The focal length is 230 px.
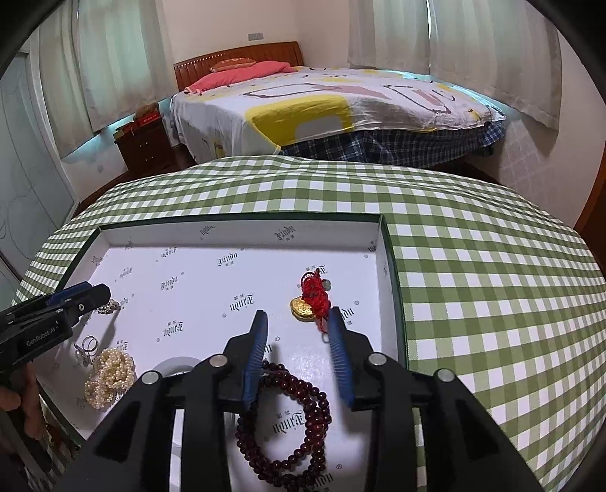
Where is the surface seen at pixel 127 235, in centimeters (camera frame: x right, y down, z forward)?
(-19.8, -2.8, 22.0)

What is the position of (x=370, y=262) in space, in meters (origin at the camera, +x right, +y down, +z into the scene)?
(0.059, 0.002, 0.177)

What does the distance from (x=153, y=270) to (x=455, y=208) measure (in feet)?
1.07

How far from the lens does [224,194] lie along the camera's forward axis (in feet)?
0.87

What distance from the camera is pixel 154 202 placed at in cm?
29.4

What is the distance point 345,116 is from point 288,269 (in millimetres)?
384

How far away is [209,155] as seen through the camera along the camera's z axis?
68.7 cm

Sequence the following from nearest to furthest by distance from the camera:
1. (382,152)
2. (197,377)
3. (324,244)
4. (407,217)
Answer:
(197,377), (324,244), (407,217), (382,152)

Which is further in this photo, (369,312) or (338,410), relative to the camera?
(369,312)

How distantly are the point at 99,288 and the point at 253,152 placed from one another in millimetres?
328

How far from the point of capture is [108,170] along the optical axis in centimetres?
164.7

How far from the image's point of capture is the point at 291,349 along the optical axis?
5.49 inches

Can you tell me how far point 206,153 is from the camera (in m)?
0.74

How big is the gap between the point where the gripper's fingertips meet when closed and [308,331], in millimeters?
22

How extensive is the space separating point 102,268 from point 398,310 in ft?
1.02

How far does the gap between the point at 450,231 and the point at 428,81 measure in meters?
1.48

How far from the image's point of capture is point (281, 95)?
432mm

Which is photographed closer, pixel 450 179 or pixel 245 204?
pixel 245 204

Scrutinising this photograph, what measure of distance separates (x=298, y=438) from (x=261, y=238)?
153mm

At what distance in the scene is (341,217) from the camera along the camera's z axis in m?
0.17

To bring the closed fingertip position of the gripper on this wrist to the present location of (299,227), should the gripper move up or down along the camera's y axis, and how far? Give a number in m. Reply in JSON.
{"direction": "up", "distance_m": 0.062}

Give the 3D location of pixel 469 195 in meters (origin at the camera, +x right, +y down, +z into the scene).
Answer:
(0.228, -0.084, 0.235)

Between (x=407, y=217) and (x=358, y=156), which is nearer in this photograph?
(x=407, y=217)

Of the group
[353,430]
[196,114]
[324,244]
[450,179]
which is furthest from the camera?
[196,114]

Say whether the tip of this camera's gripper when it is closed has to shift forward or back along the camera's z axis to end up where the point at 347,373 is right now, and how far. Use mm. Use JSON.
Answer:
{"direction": "back", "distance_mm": 55}

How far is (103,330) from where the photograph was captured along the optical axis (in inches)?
6.12

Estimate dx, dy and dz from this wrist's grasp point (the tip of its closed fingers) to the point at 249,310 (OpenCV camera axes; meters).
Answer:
(-0.034, 0.000, 0.033)
